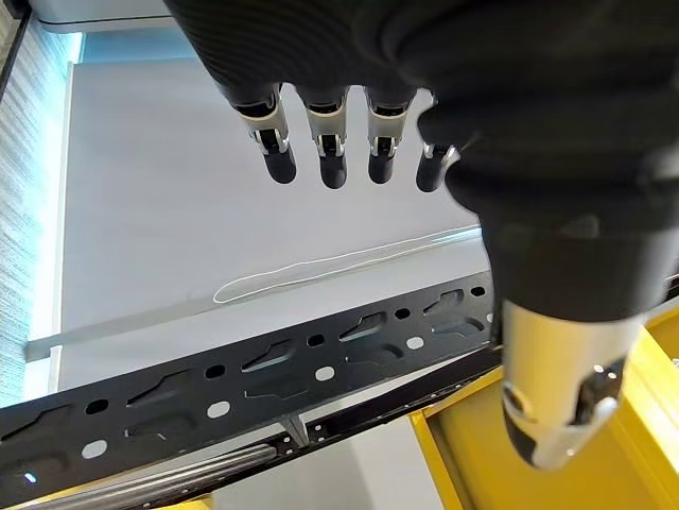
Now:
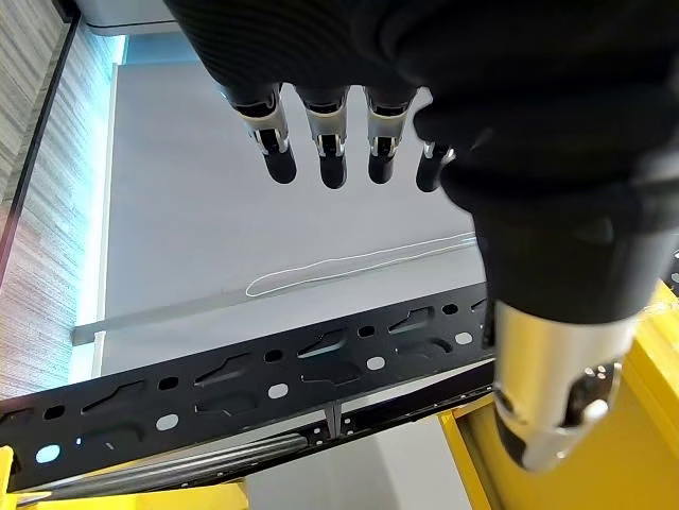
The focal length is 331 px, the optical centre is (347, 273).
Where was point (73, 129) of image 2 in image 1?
[24, 130]
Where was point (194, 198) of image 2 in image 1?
[157, 201]
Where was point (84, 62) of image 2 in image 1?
[36, 60]
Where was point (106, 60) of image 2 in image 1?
[61, 58]
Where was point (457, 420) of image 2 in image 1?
[427, 419]
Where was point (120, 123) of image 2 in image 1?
[76, 124]
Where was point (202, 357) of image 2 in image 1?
[135, 376]
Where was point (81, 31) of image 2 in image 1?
[32, 28]
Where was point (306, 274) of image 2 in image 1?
[276, 278]
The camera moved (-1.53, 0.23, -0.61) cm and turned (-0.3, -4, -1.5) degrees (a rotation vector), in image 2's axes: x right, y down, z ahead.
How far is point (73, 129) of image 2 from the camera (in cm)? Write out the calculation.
Match in image 1: (24, 130)
Lens distortion: small
Without the rotation = (24, 130) rotated by (0.3, 4, 1.5) degrees = (69, 129)
Disparity in x = 69 - 73 = -4 px, too small to triangulate
Depth ≈ 97.9 cm
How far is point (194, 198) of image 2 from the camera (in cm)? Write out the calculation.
Match in image 1: (157, 201)
Lens distortion: small
Without the rotation = (157, 201) rotated by (0.3, 4, 1.5) degrees = (188, 197)
Disparity in x = 188 - 194 = -6 px, too small to triangulate
Depth ≈ 106.1 cm
